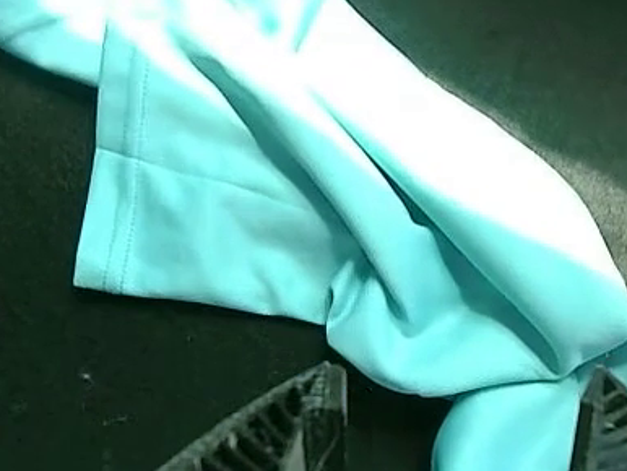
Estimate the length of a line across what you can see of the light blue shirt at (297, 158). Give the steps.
Physical span ~ 14.6 cm
Opposite edges: (176, 299), (394, 47)
Span in the image = sqrt((394 - 176)**2 + (299 - 47)**2) = 333 px
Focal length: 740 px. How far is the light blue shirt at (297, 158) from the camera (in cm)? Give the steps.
Depth = focal length * physical span / span in the image = 740 * 14.6 / 333 = 32.4 cm
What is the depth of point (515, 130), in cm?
35.1
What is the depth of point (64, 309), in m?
0.312
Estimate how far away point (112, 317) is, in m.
0.313
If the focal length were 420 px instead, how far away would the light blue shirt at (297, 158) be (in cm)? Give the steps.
Depth = focal length * physical span / span in the image = 420 * 14.6 / 333 = 18.4 cm
